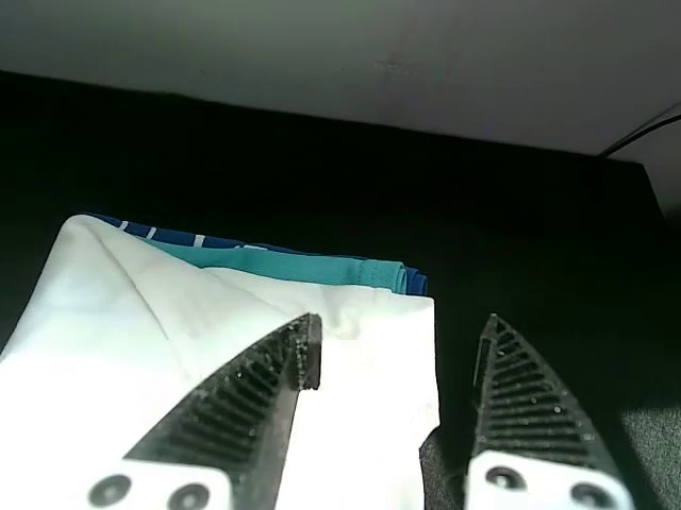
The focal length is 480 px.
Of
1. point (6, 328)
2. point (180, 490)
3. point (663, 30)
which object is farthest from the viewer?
point (663, 30)

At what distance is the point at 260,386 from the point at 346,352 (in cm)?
17.1

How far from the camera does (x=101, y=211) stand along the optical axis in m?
0.270

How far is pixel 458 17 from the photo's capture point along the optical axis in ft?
0.915

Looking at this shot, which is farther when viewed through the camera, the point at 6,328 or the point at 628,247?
the point at 628,247

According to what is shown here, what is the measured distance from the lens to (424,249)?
12.88 inches

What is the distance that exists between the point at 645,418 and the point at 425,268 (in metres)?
0.186

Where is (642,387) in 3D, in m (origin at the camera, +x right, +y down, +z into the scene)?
(0.204, 0.093, 0.341)

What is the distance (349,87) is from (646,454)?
1.054ft

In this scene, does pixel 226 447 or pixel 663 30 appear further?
pixel 663 30

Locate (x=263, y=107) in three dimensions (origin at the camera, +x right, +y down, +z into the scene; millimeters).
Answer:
(-63, -103, 334)

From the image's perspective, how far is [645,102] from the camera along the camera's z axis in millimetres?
358

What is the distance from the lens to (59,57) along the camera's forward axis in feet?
0.941

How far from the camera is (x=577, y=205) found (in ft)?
1.277

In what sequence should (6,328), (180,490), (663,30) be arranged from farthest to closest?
1. (663,30)
2. (6,328)
3. (180,490)

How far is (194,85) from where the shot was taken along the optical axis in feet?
1.026

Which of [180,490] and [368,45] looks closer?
[180,490]

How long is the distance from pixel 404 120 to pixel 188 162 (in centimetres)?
15.8

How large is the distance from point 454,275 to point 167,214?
0.187 m

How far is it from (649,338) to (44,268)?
0.399m

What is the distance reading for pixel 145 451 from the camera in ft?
0.273

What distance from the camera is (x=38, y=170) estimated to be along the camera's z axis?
0.877ft

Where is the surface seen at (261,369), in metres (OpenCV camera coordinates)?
(-0.021, 0.026, 0.108)
